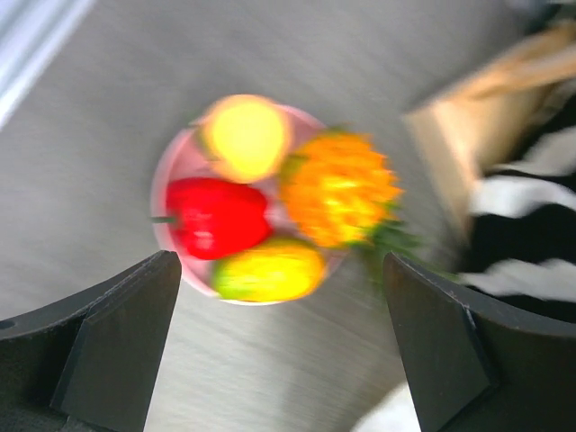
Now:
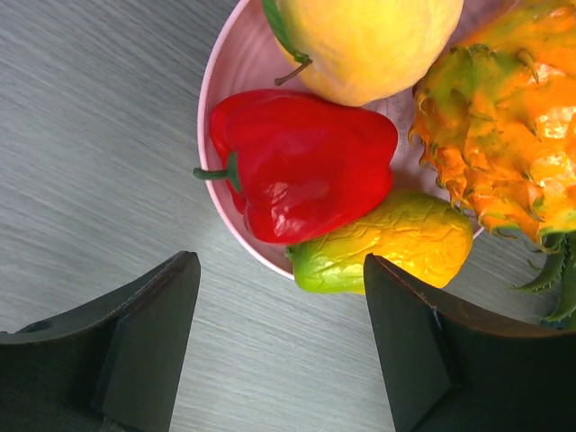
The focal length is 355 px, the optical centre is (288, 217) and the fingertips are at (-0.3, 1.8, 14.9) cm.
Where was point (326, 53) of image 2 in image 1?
[224, 159]
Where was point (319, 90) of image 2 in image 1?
[224, 177]
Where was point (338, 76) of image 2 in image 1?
[232, 169]
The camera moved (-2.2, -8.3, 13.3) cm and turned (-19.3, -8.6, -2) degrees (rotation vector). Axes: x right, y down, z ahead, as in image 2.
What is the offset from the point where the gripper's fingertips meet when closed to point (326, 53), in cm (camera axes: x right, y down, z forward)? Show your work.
Same point in image 1: (224, 159)
Lens distortion: small
With the camera's turn undone = (224, 159) rotated by (19.3, 8.6, 2) degrees = (279, 24)
Parallax in x = 279 - 326 = -47 px
Pixels from centre = 279 - 288 = -9 px
Depth = (focal length · move right - pixels from centre · move ahead) / parallax = (355 · (-2.2) - (-9) · 13.3) / (-47) = (-781 - (-119.7)) / (-47) = -661.3 / (-47) = 14.1 cm
Right of the camera = (x - centre x) · depth / focal length = (326 - 288) · 14.1 / 355 = 1.5 cm
Down from the camera = (y - centre y) · depth / focal length = (53 - 217) · 14.1 / 355 = -6.5 cm
From the fingertips = (right, down, depth) - fingertips = (1.5, -6.5, 14.1) - (-0.3, 1.8, 14.9) = (1.8, -8.3, -0.8) cm
Between the fingers? no
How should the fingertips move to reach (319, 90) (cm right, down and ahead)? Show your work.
Same point in image 1: (224, 177)
Lens distortion: small
With the camera's turn undone = (224, 177) rotated by (19.3, 8.6, 2) degrees = (279, 46)
Parallax in y = 46 - 90 = -44 px
Pixels from centre = 46 - 217 = -171 px
Depth = (focal length · move down - pixels from centre · move ahead) / parallax = (355 · (-8.3) - (-171) · 13.3) / (-44) = (-2946.5 - (-2274.3)) / (-44) = -672.2 / (-44) = 15.3 cm
Right of the camera = (x - centre x) · depth / focal length = (319 - 288) · 15.3 / 355 = 1.3 cm
Down from the camera = (y - centre y) · depth / focal length = (90 - 217) · 15.3 / 355 = -5.5 cm
From the fingertips = (right, down, depth) - fingertips = (1.3, -5.5, 15.3) - (-0.3, 1.8, 14.9) = (1.6, -7.3, 0.4) cm
Between the fingers? no
